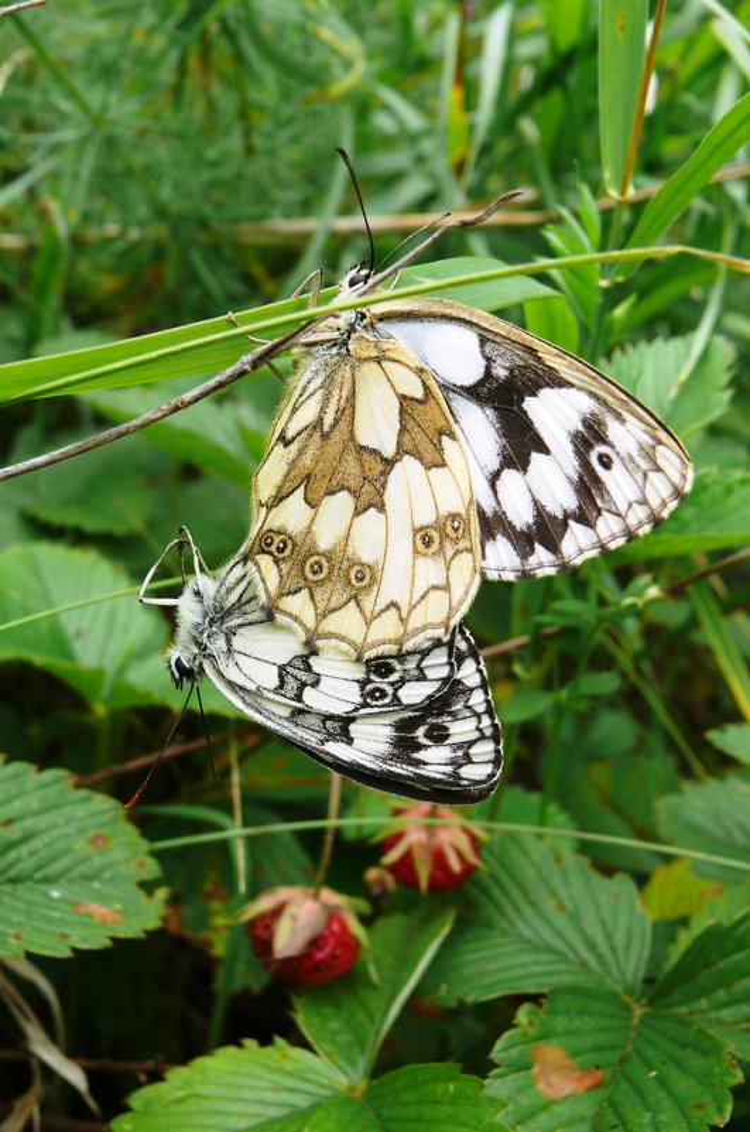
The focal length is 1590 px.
[request] The upper butterfly seen at (441, 471) — depth (centimeters)?
[reply] 12.0
[request] The spot at pixel (284, 566) — depth (centimeters)?
[reply] 11.5
[request] The unripe strawberry seen at (304, 934) — depth (centimeters)?
[reply] 12.1
[request] The lower butterfly seen at (341, 696) — depth (centimeters)?
[reply] 11.5
[request] The green leaf seen at (541, 927) — depth (centimeters)?
[reply] 12.8
[request] The spot at pixel (130, 622) — depth (centimeters)?
[reply] 14.8
[request] How far are the green leaf seen at (541, 927) and the spot at pixel (705, 361) from each other (centimeters)?
[reply] 5.3
[request] So how far away from us is the spot at pixel (705, 361) in this picture (centimeters)?
[reply] 14.5
